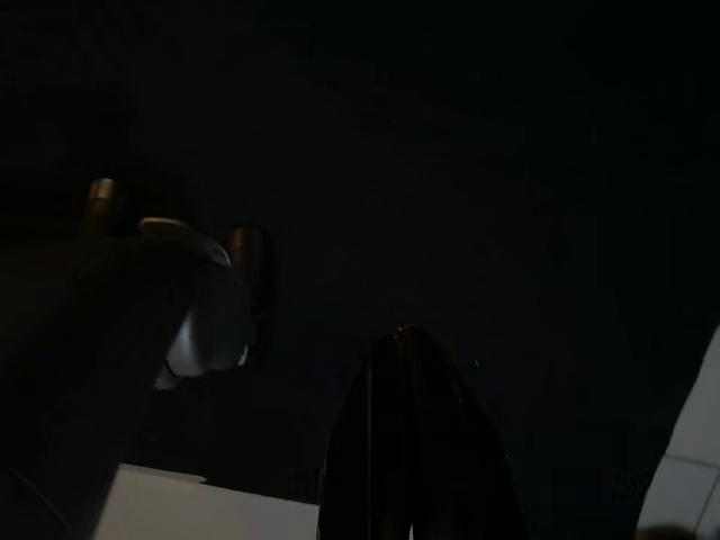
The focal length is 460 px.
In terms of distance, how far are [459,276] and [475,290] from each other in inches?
1.22

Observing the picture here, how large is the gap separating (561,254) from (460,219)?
0.499 ft

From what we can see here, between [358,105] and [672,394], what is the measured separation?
0.62 m

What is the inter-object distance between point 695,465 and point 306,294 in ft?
2.14

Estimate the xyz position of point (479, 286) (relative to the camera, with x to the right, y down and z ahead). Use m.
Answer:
(0.164, 0.031, 0.618)

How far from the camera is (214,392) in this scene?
2.056ft

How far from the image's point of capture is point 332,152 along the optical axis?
1.894 feet

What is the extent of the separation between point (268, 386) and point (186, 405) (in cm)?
11.7

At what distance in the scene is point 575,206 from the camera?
2.010ft

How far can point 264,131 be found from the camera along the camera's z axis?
0.57 meters

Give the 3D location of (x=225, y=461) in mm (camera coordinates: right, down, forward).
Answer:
(-194, 286, 651)

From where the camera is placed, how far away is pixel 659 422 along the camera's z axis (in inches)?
26.67

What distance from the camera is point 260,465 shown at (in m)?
0.66

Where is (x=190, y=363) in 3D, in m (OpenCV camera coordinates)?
(-0.103, 0.061, 0.276)

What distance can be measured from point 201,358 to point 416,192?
388 mm

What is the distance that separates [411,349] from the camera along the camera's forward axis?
0.08 metres

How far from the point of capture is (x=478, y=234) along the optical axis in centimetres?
60.8

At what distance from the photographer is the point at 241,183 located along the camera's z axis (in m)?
0.58
